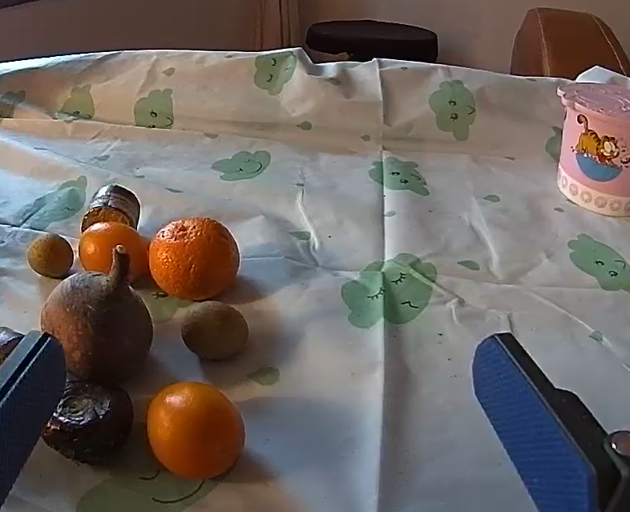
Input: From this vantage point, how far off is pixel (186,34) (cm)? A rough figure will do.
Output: 185 centimetres
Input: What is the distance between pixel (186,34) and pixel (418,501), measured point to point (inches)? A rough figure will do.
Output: 81 inches
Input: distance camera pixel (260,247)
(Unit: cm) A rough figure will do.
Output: 29 centimetres
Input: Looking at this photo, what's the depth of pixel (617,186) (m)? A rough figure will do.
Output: 0.32 metres
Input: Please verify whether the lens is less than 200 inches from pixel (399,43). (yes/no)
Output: Yes
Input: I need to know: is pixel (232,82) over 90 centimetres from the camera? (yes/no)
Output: No
